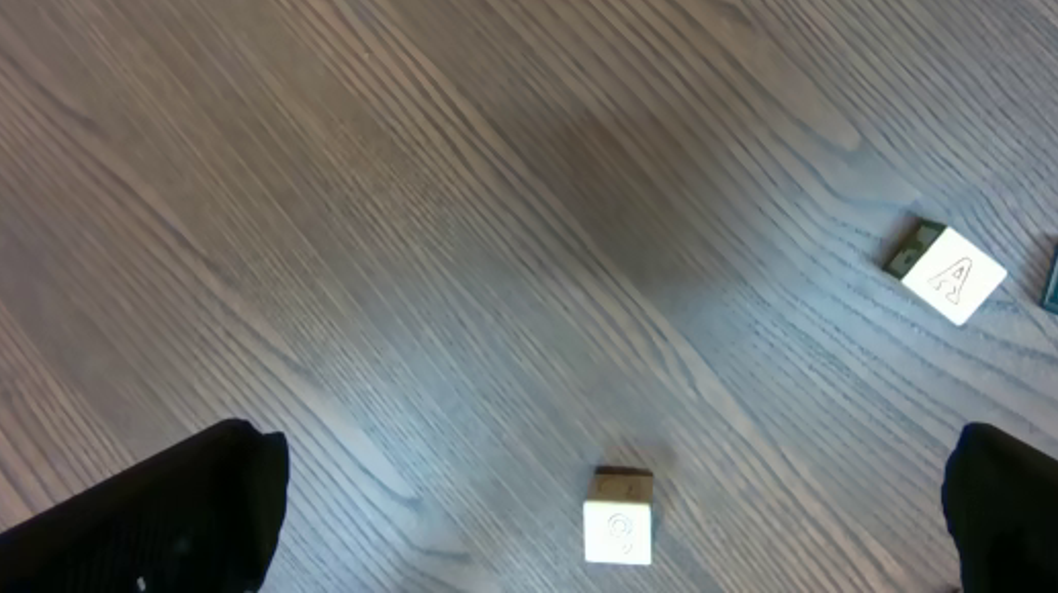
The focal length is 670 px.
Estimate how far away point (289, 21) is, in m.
0.338
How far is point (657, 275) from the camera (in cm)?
32.1
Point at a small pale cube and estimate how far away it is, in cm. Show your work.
Pixel: (616, 508)
Edges: (584, 519), (649, 519)
Span in pixels = 649 - 584 = 65 px
Actual span ~ 3.0 cm
Distance = focal length * actual span / span in pixels = 670 * 3.0 / 65 = 30.9 cm
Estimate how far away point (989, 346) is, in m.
0.302
